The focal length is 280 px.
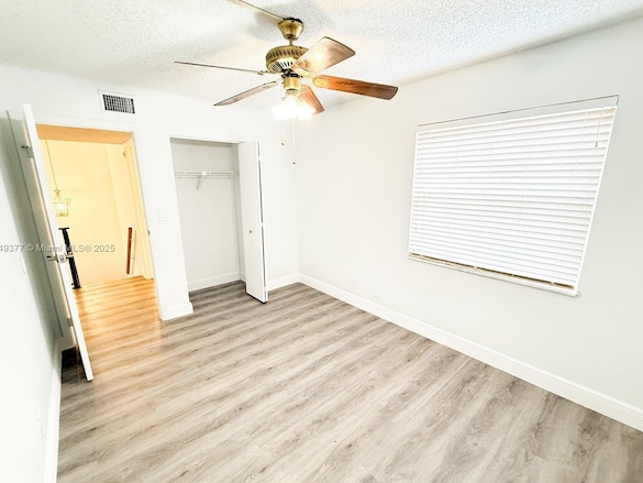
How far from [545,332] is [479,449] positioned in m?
1.04

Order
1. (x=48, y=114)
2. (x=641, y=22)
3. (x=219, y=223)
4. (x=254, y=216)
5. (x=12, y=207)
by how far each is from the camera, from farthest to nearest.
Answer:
(x=219, y=223) > (x=254, y=216) > (x=48, y=114) > (x=12, y=207) > (x=641, y=22)

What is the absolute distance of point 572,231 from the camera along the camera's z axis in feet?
6.32

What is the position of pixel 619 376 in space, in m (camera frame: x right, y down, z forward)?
(2.01, 0.91, 1.83)

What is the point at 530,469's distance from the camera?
1.56m

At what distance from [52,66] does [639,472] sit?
4901 mm

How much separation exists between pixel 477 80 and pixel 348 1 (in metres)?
1.35

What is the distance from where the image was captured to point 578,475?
1518 millimetres

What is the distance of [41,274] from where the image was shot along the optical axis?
259 centimetres

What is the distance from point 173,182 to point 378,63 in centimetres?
246

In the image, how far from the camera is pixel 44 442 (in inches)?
61.4

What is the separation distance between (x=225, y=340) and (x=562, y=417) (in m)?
2.85

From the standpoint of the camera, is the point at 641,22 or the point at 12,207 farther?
the point at 12,207

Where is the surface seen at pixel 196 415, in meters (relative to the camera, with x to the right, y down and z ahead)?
(-0.88, 1.23, 1.96)

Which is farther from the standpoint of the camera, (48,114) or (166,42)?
(48,114)

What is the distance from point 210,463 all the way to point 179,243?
238cm

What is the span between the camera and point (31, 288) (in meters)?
2.10

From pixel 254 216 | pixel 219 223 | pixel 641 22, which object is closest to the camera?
pixel 641 22

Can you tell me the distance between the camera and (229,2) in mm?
1531

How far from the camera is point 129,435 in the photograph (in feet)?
5.91

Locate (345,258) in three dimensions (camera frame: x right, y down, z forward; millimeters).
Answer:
(324, 223, 3696)

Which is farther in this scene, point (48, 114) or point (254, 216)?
point (254, 216)

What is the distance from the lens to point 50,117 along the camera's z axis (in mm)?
2498
